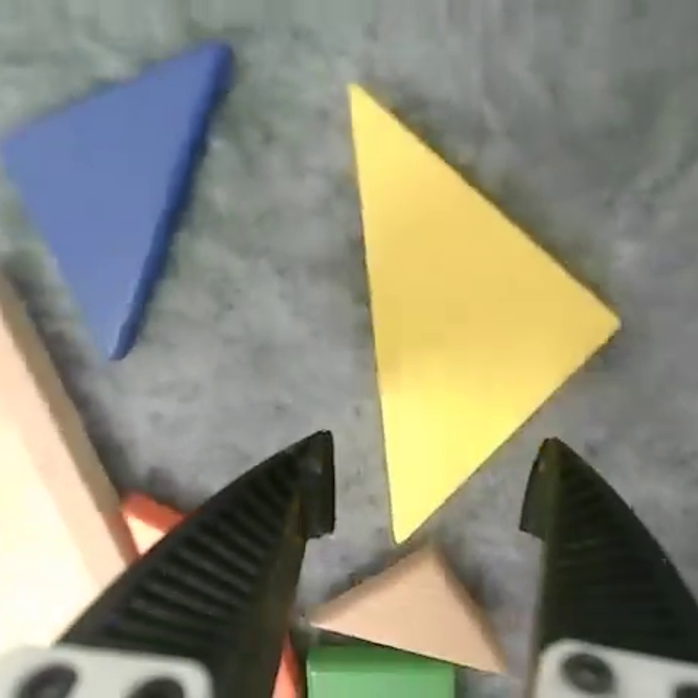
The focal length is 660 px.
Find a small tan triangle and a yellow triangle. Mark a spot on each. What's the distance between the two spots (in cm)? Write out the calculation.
Small tan triangle: pixel (412, 602), depth ≈ 15.3 cm
Yellow triangle: pixel (463, 322), depth ≈ 13.4 cm
Offset in the image plane ≈ 6.5 cm
Depth offset = 15.3 - 13.4 = 1.9 cm
Total distance = √(offset in the image plane² + depth offset²) = √(6.5² + 1.9²) = 6.8 cm
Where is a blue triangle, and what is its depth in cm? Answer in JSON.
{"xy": [115, 166], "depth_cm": 12.9}
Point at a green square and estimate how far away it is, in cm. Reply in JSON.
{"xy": [375, 676], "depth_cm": 15.9}
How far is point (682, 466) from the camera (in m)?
0.145
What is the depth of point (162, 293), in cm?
14.2
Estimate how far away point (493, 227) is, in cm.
12.8
